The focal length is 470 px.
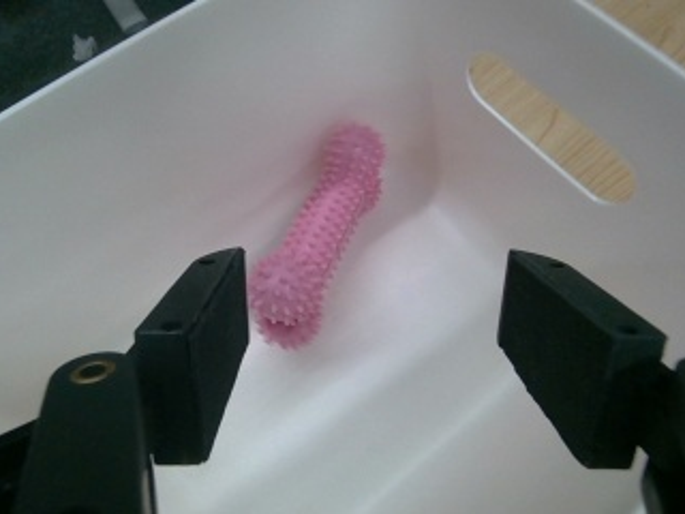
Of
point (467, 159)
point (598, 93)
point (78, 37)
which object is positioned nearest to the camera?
point (598, 93)

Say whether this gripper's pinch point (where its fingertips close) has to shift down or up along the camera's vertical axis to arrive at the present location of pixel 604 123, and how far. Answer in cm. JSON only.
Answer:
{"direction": "up", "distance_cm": 5.4}

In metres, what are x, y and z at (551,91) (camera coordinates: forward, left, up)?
(0.172, -0.077, 0.061)

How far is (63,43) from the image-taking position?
1232 mm

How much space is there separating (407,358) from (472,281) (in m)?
0.057

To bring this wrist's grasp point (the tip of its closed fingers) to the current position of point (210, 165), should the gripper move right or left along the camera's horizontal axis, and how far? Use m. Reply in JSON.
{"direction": "left", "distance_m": 0.066}

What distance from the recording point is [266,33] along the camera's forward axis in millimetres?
176

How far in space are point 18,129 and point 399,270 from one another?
0.191 meters

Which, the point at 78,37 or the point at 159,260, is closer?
the point at 159,260

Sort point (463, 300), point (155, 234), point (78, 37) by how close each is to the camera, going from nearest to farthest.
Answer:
point (155, 234) → point (463, 300) → point (78, 37)

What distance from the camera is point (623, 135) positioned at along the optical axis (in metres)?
0.159

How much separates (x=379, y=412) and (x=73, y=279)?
0.161 metres

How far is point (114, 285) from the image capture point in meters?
0.223

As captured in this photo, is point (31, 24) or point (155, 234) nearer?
point (155, 234)

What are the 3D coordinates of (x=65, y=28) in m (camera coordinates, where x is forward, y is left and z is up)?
(1.251, 0.764, 0.629)

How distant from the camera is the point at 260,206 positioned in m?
0.252

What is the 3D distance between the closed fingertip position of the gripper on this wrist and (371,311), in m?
0.149

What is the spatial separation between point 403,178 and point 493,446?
15.2 centimetres

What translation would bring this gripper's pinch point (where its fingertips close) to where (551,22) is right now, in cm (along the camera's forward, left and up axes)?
(4.3, -6.3, 8.6)

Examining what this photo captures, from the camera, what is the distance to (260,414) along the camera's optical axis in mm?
242

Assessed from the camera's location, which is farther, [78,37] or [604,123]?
[78,37]

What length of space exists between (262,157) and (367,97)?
60mm

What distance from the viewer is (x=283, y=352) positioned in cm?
25.4

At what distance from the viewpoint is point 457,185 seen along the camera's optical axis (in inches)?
10.22

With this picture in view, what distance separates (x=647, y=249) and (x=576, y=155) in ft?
0.457

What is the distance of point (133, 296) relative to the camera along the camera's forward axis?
0.776 feet

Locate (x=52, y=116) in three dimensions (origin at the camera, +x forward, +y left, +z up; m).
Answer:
(0.146, 0.093, 0.045)
